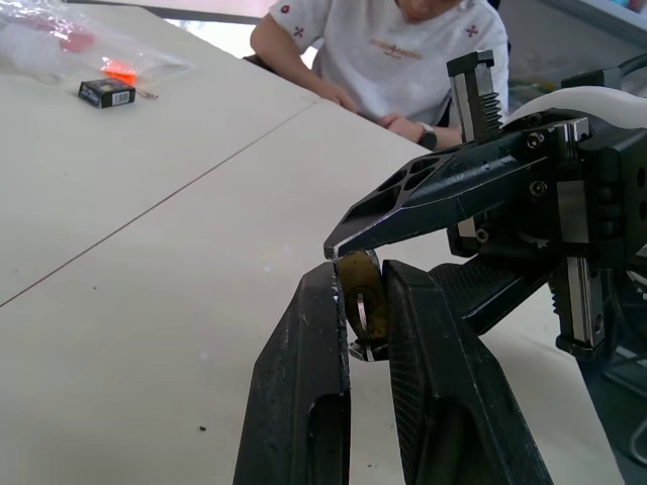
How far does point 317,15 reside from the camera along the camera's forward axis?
0.933 meters

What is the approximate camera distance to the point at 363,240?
9.6 centimetres

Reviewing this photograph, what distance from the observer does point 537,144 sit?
0.376 ft

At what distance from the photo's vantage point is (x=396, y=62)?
953 millimetres

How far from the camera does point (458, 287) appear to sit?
0.407 ft

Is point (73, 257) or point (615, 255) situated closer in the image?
point (615, 255)

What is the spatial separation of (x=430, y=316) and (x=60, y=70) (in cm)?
47.9

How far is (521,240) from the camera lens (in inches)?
4.93

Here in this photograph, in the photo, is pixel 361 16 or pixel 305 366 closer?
pixel 305 366

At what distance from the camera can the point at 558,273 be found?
12.0cm

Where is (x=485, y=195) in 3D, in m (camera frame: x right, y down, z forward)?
(0.045, -0.014, 0.110)

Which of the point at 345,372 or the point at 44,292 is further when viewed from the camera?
the point at 44,292

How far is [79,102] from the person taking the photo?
384mm

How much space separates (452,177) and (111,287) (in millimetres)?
209

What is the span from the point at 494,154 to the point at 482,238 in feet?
0.103

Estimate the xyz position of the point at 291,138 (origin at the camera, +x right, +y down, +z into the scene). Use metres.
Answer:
(-0.039, -0.132, 0.499)

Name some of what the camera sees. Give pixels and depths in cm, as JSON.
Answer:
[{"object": "white shirt", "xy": [404, 52], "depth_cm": 94.2}]
